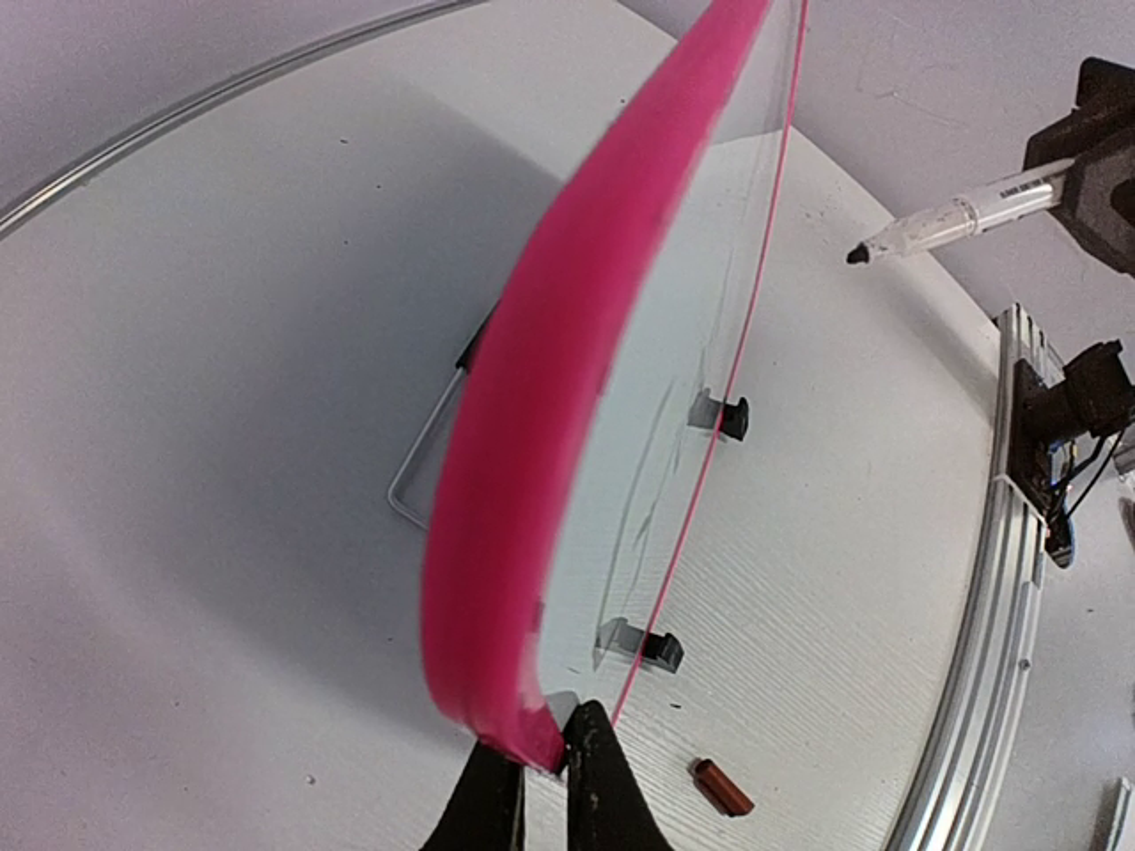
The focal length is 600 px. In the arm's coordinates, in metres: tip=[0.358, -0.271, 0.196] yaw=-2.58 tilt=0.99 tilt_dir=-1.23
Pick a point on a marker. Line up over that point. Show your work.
Marker: pixel (1034, 190)
Spot straight below the gripper: (422, 717)
Error right in the picture ~ 0.090 m
Error up in the picture ~ 0.093 m
Picture right, in the arm's axes = (cos(yaw), sin(yaw)) = (cos(-2.58), sin(-2.58)) = (-0.846, -0.533)
Picture up, in the arm's axes = (-sin(yaw), cos(yaw)) = (0.533, -0.846)
Move = error right * picture right + error up * picture up = 0.090 * (-0.846, -0.533) + 0.093 * (0.533, -0.846) = (-0.027, -0.127) m
Goal = tip + move = (0.358, -0.271) + (-0.027, -0.127) = (0.331, -0.398) m
Length of the move = sqrt((-0.027)**2 + (-0.127)**2) = 0.130 m
Lined up before the move (within 0.02 m)? 0.130 >= 0.02, so no
